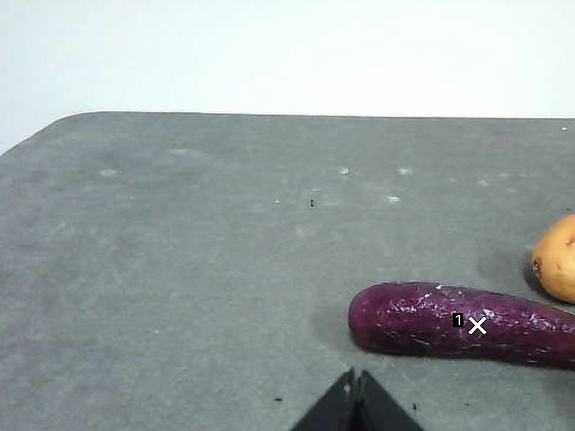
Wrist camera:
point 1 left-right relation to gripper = right
